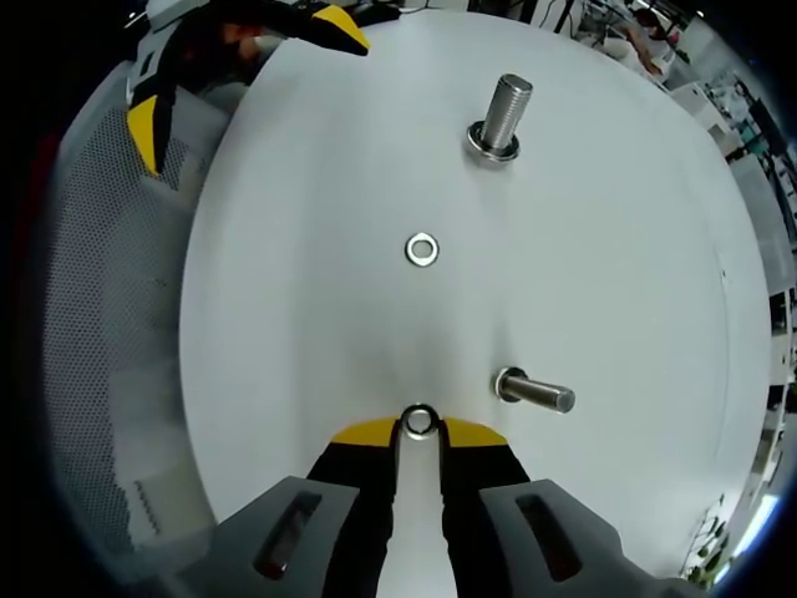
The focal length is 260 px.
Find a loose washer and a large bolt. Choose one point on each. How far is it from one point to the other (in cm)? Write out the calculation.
Loose washer: at (422, 249), depth ≈ 14.5 cm
Large bolt: at (498, 118), depth ≈ 11.7 cm
Difference across the image ≈ 8.7 cm
Depth difference = 14.5 − 11.7 = 2.8 cm
Straight-line distance = √(difference across the image² + depth difference²) = √(8.7² + 2.8²) = 9.1 cm
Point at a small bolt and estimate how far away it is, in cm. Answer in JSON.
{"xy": [534, 393], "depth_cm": 9.4}
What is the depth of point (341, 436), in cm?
8.6
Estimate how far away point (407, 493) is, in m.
0.12
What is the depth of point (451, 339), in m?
0.14
